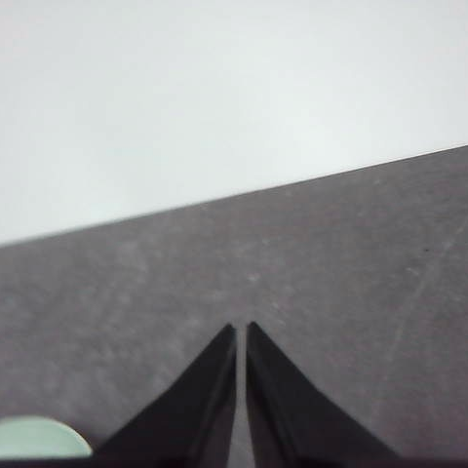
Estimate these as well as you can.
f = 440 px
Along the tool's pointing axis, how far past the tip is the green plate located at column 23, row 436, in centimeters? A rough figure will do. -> 15 centimeters
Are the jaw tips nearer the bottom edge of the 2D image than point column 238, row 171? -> yes
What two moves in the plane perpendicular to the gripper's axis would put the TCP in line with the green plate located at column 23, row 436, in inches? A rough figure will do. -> 6 inches left, then 8 inches down
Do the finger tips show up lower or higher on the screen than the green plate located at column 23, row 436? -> higher
